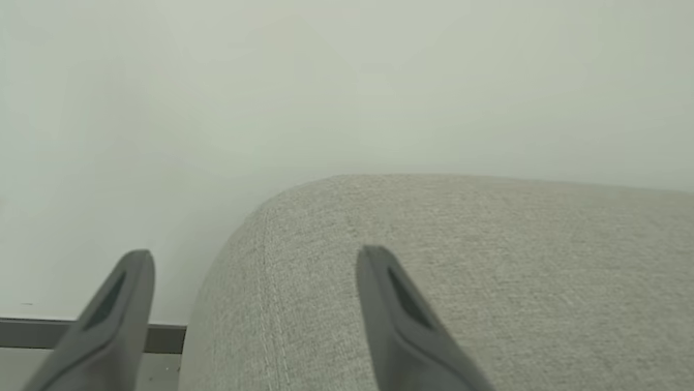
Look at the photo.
### Say the depth of point (525, 367). In centimeters, please. Tell me briefly.
The image puts point (525, 367) at a depth of 18 centimeters.

### What depth would a depth sensor at the camera report for point (385, 215) (centimeters)? Tell me briefly.
Along the camera's viewing axis, point (385, 215) is 26 centimeters out.

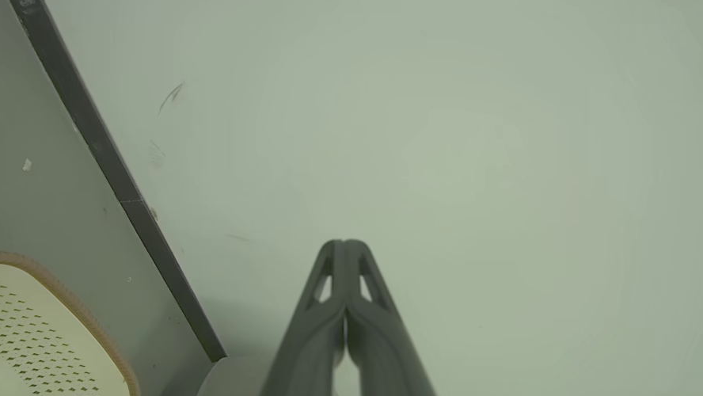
### Say the depth of the basket at (2, 366). In centimeters, please. Use a full sentence.
The image puts the basket at (2, 366) at a depth of 41 centimeters.

### What depth would a depth sensor at the camera report for point (632, 237) (centimeters)? Tell me briefly.
Along the camera's viewing axis, point (632, 237) is 57 centimeters out.

